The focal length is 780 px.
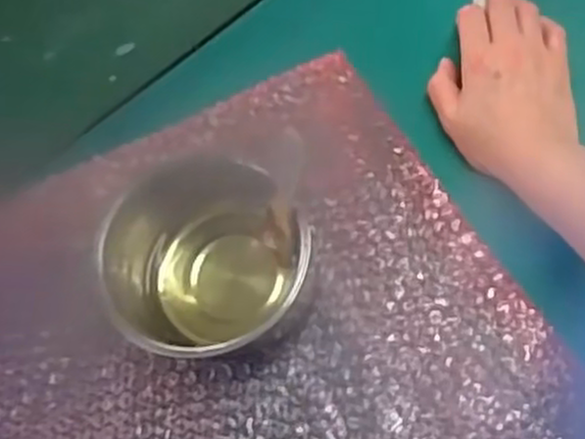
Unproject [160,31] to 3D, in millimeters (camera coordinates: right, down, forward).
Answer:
(-93, -139, 625)

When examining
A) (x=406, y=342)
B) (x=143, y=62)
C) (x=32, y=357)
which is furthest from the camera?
(x=143, y=62)

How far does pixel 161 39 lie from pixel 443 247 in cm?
27.0

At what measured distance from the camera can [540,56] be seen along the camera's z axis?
0.50m

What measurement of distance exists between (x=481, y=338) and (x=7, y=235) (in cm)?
32.0

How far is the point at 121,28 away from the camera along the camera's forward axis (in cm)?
63.6

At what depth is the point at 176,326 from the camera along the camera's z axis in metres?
0.52

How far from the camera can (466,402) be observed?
1.548 ft

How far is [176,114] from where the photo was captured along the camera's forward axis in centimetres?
58.2

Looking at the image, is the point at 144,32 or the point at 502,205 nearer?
the point at 502,205

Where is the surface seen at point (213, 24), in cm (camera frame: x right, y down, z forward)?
(-5.4, -14.6, 61.7)

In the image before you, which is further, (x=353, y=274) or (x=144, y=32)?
(x=144, y=32)

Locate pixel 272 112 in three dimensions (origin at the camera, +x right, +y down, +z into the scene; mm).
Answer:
(-10, -71, 541)

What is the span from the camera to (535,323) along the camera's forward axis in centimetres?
47.6

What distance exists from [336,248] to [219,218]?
8.0 centimetres

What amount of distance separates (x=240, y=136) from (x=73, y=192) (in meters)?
0.11

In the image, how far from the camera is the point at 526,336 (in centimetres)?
47.5

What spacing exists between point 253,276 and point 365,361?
9.4 centimetres

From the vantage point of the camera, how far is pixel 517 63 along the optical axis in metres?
0.49

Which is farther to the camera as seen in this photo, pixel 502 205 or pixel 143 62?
pixel 143 62

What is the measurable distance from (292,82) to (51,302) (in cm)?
21.4

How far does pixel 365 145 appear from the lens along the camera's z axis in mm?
530

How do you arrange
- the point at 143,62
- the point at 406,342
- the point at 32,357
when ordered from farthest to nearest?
the point at 143,62 > the point at 32,357 > the point at 406,342
